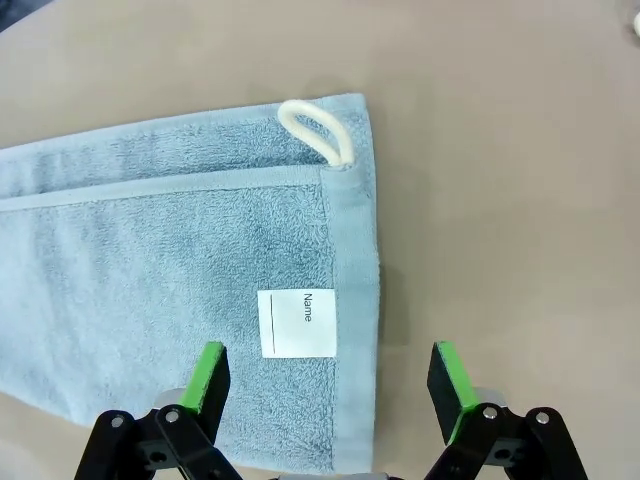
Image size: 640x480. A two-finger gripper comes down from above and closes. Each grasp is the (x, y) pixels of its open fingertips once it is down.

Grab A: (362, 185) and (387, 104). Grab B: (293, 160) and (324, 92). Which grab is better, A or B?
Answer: B

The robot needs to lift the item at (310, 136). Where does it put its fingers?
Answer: [[266, 164], [365, 85]]

